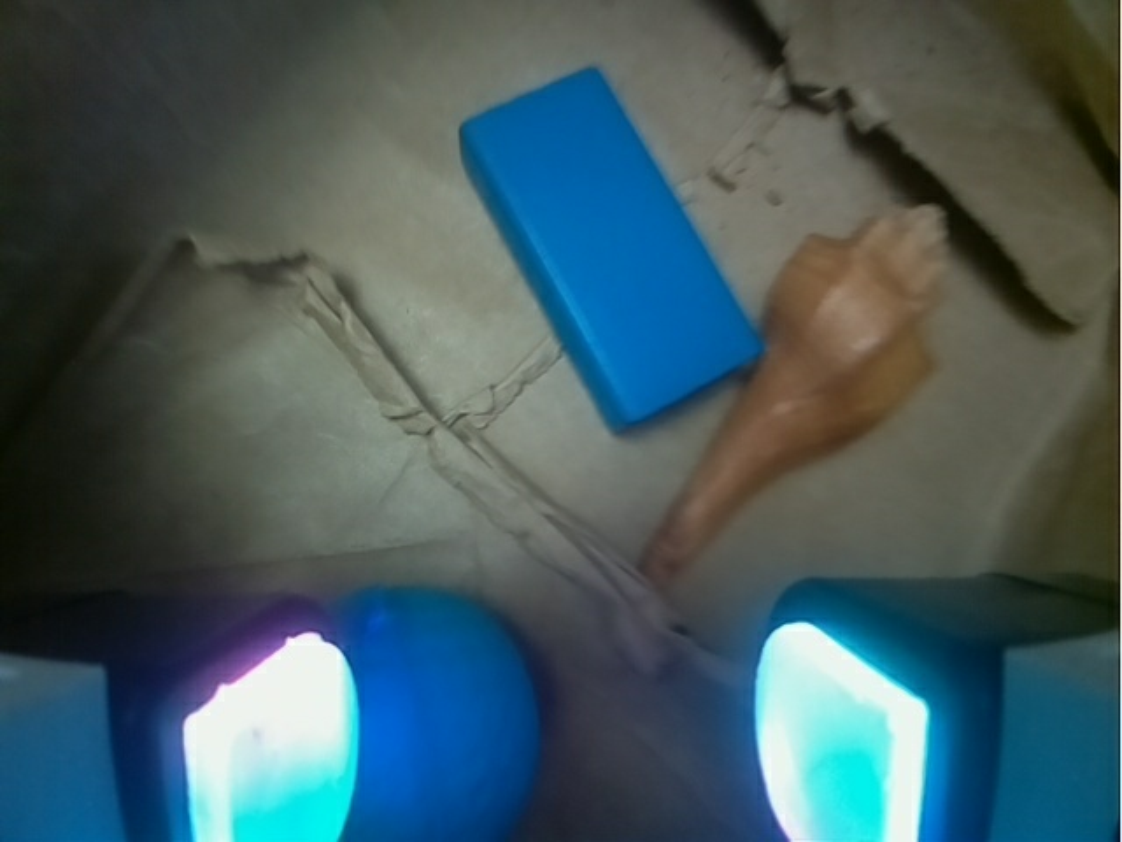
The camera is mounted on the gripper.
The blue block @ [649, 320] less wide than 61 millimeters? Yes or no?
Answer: yes
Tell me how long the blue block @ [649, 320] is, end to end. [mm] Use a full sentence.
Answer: The estimate for the length of the blue block @ [649, 320] is 61 millimeters.
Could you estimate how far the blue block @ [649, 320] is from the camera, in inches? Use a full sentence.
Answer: From the lens, the blue block @ [649, 320] is about 3.9 inches away.
